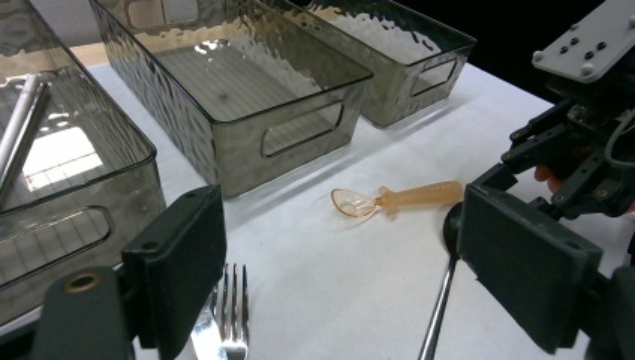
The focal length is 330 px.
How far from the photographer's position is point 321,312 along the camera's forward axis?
0.207 m

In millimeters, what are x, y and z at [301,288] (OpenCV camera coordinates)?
(-10, 72, 216)

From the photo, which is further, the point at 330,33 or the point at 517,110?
the point at 517,110

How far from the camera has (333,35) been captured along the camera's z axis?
1.153 ft

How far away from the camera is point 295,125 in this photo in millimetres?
332

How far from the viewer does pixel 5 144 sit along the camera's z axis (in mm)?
253

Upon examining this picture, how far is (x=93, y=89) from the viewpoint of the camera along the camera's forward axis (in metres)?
0.218

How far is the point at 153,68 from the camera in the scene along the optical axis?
25.2cm

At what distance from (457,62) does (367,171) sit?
19.4cm

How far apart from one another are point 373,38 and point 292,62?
7.50 inches

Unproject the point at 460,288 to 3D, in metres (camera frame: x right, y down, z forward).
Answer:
(0.104, 0.079, 0.235)

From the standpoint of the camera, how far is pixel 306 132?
0.325 metres

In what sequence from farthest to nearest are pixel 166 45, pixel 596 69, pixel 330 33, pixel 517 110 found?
pixel 517 110
pixel 166 45
pixel 330 33
pixel 596 69

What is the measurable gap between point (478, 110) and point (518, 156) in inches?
7.36

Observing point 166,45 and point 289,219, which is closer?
point 289,219

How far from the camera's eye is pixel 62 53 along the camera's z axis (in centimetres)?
25.2

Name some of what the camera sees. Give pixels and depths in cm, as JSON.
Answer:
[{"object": "fork", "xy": [231, 315], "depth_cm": 19.5}]

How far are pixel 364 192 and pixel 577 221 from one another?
8.16 inches
